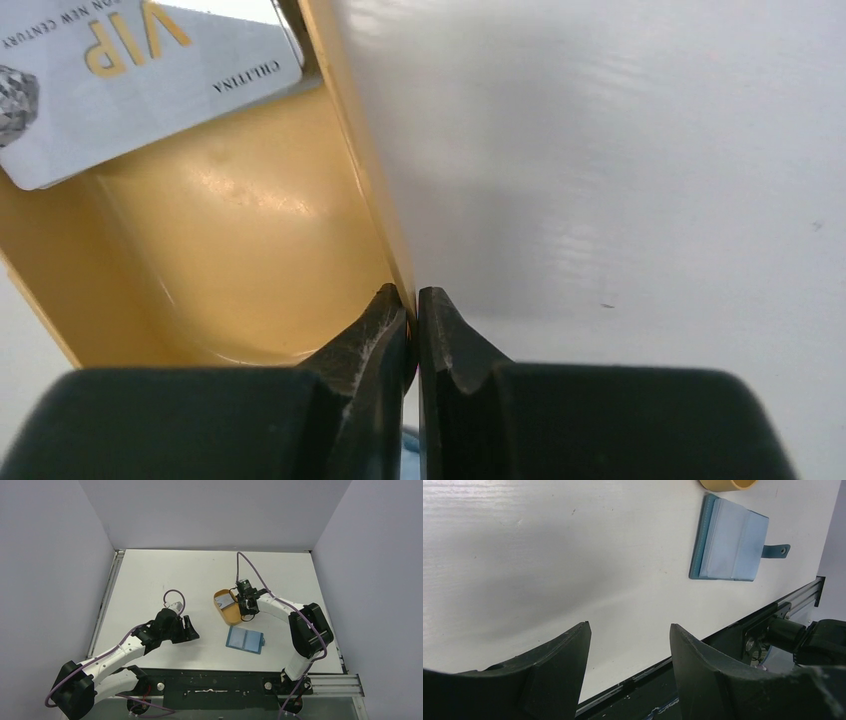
Prompt: Suppose you drive the end effector forward by 9 mm. Would you still come up short of the orange-tan oval tray at (250,230)?
Response: Yes.

Prompt: What's the approach distance from the fingertips to the silvery credit card at (140,75) (mm)?
Response: 26 mm.

Prompt: State the lateral offset of the orange-tan oval tray at (250,230) with respect to the gripper tips. Report lengths in mm.
Response: 59 mm to the left.

Prompt: If I wanted my jaws lined up with the silvery credit card at (140,75), how far would I slide sideways (mm)?
Response: 74 mm to the left.

